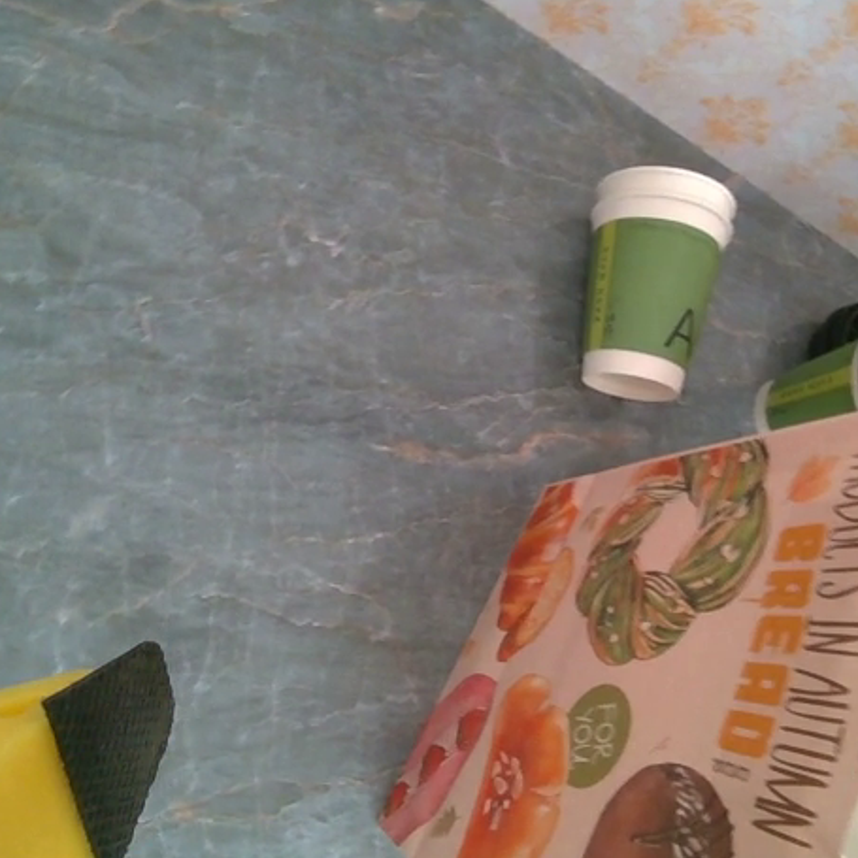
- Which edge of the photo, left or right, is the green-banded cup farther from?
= left
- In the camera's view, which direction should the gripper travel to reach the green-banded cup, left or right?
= right
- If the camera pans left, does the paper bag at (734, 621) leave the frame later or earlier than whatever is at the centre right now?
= earlier
